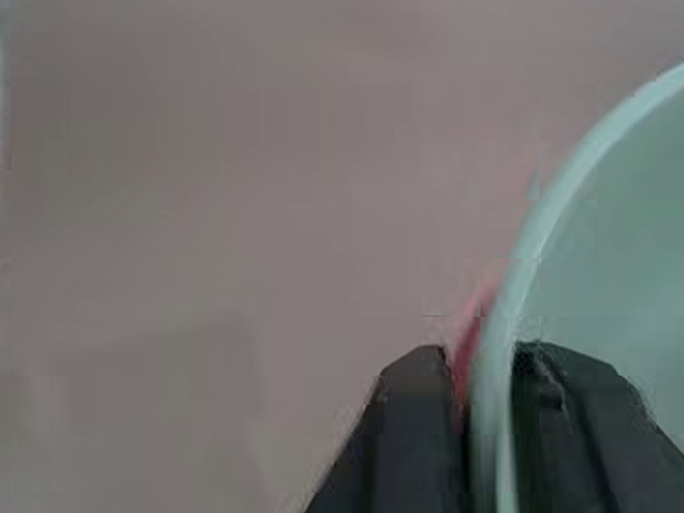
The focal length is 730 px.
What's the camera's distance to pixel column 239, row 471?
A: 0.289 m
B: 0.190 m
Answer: B: 0.190 m
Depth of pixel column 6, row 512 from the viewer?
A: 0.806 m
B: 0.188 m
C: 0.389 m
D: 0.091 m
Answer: B: 0.188 m
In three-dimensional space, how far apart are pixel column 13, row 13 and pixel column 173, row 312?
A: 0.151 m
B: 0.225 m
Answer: A: 0.151 m
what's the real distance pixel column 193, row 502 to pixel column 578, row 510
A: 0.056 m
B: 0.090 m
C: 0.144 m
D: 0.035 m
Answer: C: 0.144 m
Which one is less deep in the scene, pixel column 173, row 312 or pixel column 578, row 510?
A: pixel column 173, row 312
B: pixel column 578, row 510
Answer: B: pixel column 578, row 510
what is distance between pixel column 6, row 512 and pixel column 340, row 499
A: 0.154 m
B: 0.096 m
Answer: A: 0.154 m
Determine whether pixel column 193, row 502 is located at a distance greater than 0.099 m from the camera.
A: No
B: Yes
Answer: B: Yes
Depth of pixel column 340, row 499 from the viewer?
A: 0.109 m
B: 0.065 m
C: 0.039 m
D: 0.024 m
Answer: B: 0.065 m
